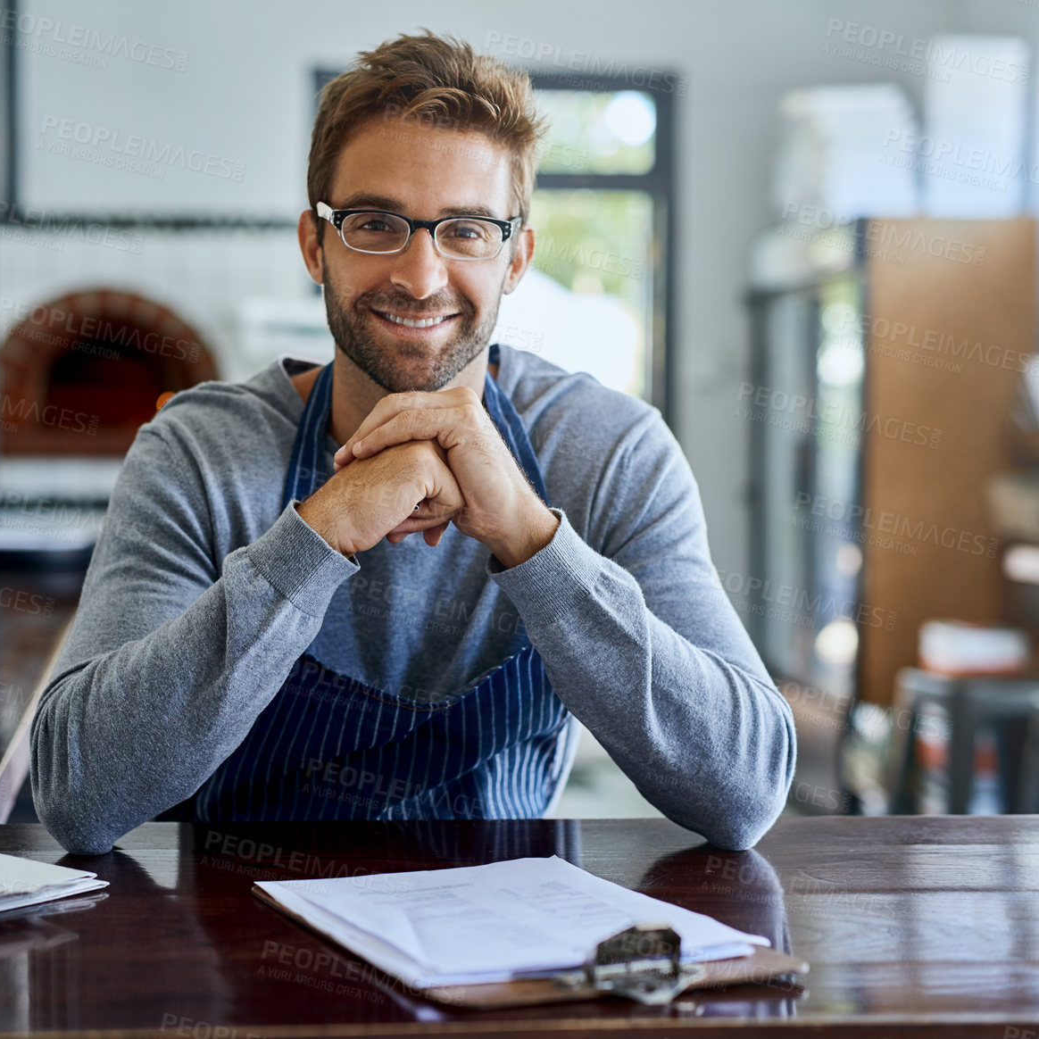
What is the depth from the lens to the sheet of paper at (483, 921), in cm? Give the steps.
Opposite edges: (259, 883), (770, 944)
True size across the view ≈ 32.1 cm
Size in pixels = √((770 − 259)² + (944 − 883)²) = 515 px
Focal length ≈ 1340 px
Distance = focal length × true size / size in pixels = 1340 × 32.1 / 515 = 83.5 cm
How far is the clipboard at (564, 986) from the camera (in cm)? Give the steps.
Opposite edges: (256, 895), (809, 969)
True size across the view ≈ 31.3 cm
Size in pixels = √((809 − 256)² + (969 − 895)²) = 558 px
Distance = focal length × true size / size in pixels = 1340 × 31.3 / 558 = 75.2 cm
